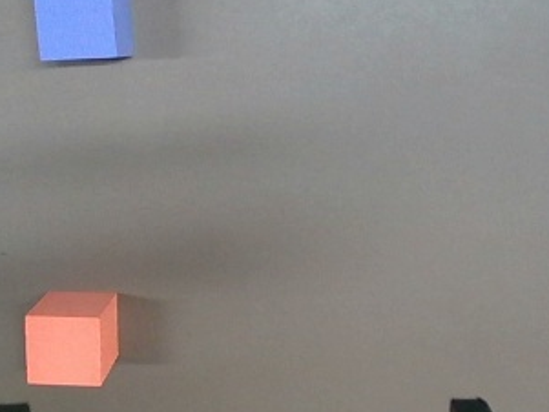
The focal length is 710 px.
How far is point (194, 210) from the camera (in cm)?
61.2
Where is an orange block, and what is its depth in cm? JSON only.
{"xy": [72, 336], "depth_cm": 57.2}
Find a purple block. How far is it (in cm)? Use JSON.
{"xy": [82, 19], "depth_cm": 52.9}
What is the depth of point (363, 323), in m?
0.628
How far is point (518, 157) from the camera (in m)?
0.600
